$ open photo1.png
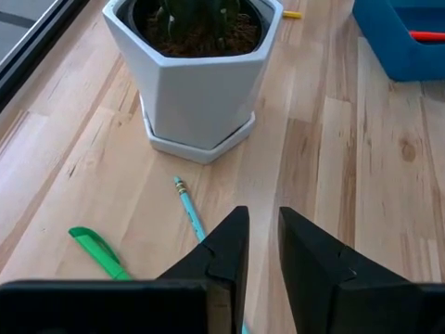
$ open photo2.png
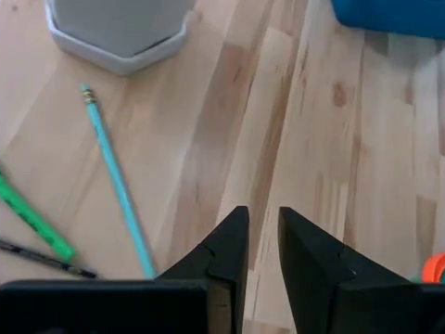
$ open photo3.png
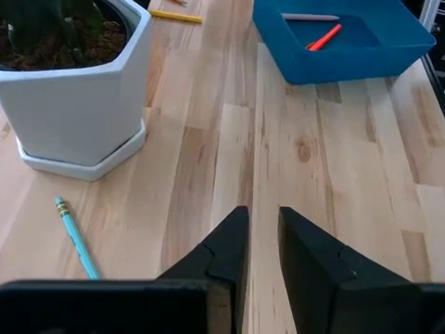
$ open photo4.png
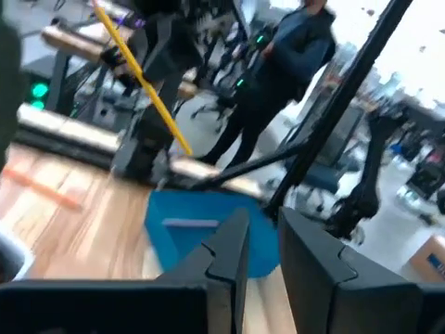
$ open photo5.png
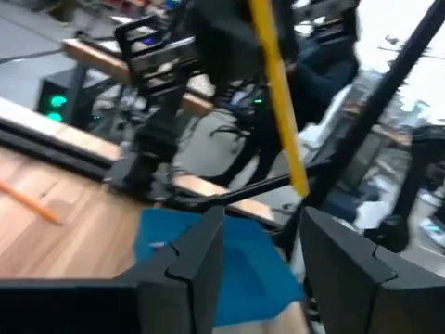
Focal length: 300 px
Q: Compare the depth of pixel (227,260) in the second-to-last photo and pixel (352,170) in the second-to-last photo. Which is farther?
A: pixel (352,170) in the second-to-last photo
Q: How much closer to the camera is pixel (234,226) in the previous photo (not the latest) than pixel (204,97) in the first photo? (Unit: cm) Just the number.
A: 15.7
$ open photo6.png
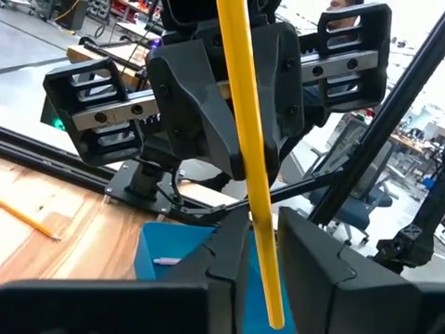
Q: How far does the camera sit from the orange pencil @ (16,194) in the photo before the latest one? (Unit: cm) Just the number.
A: 49.8
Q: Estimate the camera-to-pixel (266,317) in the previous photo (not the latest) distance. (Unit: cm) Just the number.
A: 49.1
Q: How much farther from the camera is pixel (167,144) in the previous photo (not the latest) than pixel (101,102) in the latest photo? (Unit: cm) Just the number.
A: 41.5
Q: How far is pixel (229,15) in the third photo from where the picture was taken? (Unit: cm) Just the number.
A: 50.8
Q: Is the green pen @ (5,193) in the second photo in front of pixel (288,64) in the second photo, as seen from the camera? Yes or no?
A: yes
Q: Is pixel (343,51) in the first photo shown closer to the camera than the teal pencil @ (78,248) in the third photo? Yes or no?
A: no
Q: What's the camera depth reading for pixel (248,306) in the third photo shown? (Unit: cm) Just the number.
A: 27.8
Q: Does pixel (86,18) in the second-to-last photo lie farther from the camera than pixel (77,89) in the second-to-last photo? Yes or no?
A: yes
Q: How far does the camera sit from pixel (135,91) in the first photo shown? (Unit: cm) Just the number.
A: 37.8
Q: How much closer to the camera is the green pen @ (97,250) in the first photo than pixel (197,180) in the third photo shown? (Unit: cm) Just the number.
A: 6.5
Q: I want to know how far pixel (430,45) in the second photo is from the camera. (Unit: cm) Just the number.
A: 44.5
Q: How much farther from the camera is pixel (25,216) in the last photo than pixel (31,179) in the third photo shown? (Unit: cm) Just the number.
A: 16.0
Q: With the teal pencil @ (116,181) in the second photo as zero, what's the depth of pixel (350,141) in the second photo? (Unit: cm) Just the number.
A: 8.6
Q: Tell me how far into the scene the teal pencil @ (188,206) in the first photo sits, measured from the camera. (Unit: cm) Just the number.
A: 30.1
